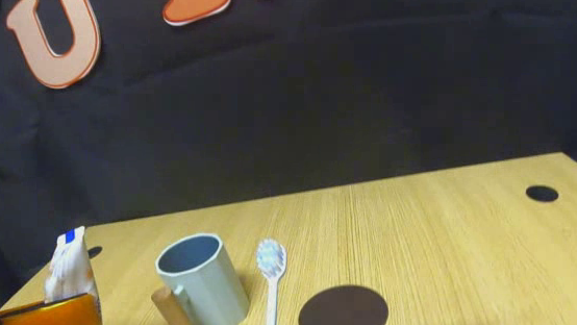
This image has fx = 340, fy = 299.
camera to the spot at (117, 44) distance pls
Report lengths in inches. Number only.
20.5
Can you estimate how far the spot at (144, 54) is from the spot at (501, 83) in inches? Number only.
23.5
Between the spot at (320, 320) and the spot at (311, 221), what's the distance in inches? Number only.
8.4
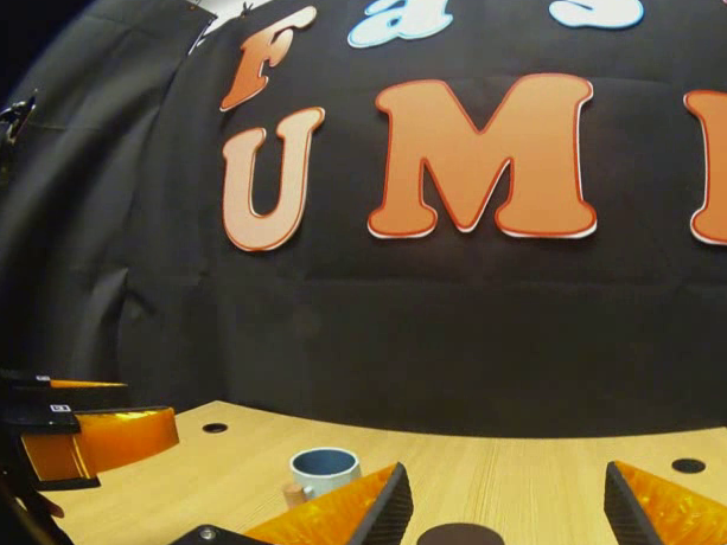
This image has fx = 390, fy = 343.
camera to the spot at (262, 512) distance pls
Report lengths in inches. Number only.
14.9
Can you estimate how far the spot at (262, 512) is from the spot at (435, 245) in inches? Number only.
19.9
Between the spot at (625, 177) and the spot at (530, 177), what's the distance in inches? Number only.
5.6
